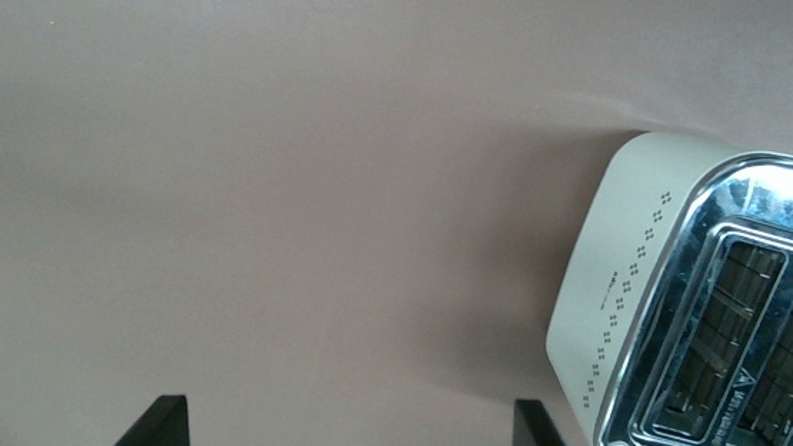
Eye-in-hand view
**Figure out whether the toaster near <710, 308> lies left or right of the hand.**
right

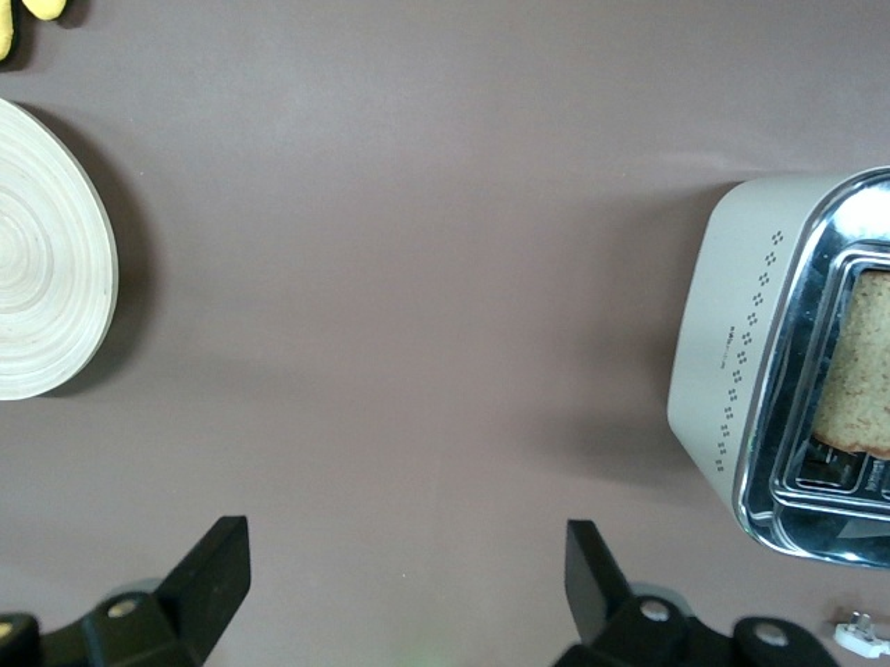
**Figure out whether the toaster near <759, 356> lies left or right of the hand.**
right

